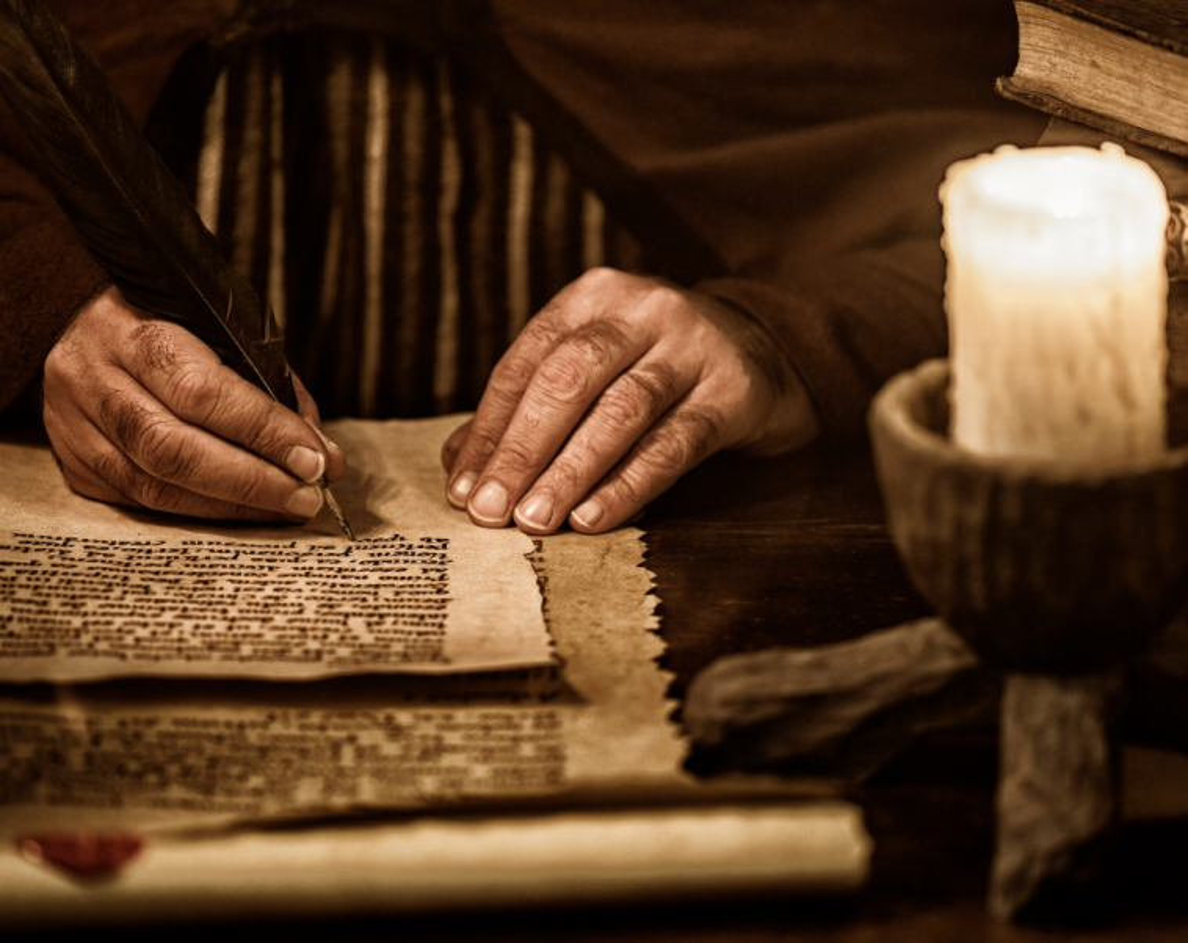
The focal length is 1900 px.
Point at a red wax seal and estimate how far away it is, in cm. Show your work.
Location: (82, 851)
Edge pixels: (18, 848), (138, 852)
Span in the image = sqrt((138 - 18)^2 + (852 - 848)^2) = 120 px
Real span ≈ 3.7 cm
Distance = focal length * real span / span in the image = 1900 * 3.7 / 120 = 58.6 cm
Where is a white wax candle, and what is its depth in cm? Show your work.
Location: (1057, 304)
Edge pixels: (1047, 148), (1066, 458)
Span in the image = sqrt((1066 - 1047)^2 + (458 - 148)^2) = 311 px
Real span ≈ 9.3 cm
Distance = focal length * real span / span in the image = 1900 * 9.3 / 311 = 56.8 cm
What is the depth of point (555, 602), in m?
0.74
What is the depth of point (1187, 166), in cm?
73.7
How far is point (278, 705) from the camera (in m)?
0.66
